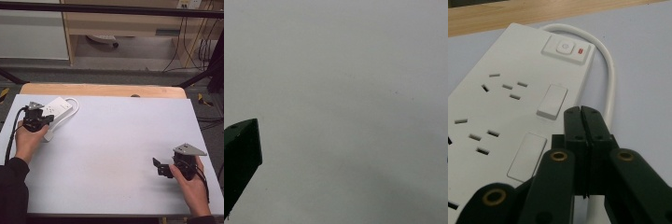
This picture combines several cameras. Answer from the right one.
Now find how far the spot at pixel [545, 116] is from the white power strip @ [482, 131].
41mm
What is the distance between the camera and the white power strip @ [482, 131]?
128mm
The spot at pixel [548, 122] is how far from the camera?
135mm
